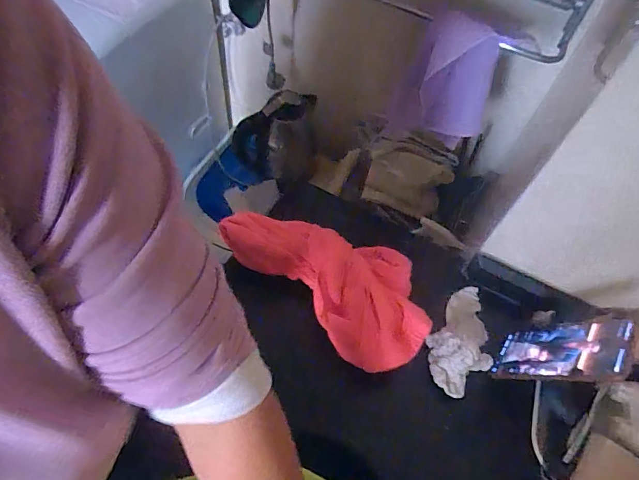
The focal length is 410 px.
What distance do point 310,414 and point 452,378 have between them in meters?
0.175

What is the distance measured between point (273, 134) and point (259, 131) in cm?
3.4

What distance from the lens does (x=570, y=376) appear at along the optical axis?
0.419 metres

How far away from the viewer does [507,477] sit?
438 millimetres

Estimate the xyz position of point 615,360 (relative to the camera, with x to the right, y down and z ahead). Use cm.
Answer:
(28.7, 11.7, 39.6)

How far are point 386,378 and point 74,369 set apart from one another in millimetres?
382

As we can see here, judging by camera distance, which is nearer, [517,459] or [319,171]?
[517,459]

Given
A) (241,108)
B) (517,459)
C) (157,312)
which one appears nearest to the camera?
(157,312)

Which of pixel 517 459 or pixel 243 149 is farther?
pixel 243 149

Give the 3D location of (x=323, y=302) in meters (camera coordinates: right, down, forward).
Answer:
(0.005, 0.077, 0.501)

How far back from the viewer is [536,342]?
0.496 m

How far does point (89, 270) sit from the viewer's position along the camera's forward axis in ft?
0.588

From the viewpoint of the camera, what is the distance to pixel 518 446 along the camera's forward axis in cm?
45.6

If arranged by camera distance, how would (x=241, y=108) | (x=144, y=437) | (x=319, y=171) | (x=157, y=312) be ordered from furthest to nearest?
(x=241, y=108) → (x=319, y=171) → (x=144, y=437) → (x=157, y=312)

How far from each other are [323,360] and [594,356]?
0.960 ft

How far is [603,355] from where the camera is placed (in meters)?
0.414

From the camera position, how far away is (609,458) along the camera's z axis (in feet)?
1.413

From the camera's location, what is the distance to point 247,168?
1030 mm

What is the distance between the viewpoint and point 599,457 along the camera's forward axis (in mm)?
435

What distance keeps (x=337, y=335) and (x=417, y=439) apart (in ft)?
0.481

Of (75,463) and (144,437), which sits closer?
(75,463)

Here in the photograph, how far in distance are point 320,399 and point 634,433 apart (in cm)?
33.5

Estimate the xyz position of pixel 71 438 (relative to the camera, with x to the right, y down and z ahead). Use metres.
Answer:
(-0.136, 0.108, 0.223)
